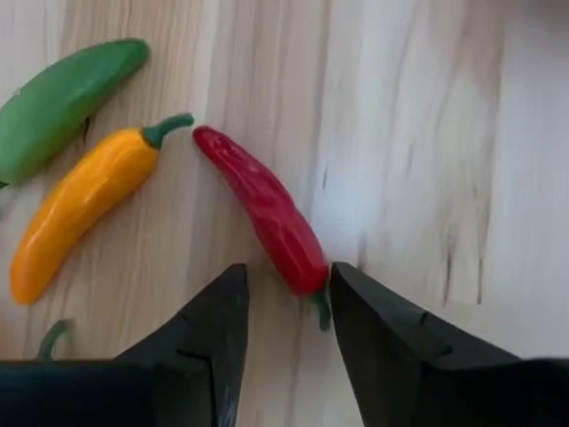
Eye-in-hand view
Give me the direct distance from the green chilli at column 50, row 106 to the yellow-orange chilli at column 87, row 208. -> 2.9 cm
What distance is pixel column 373, row 107 from the camera at? -> 11.7 cm
Which one's nearer, pixel column 567, row 355 or the yellow-orange chilli at column 87, row 208? -> the yellow-orange chilli at column 87, row 208
How far away from the viewer does the red chilli at column 266, row 210 sit? -> 10.2 cm
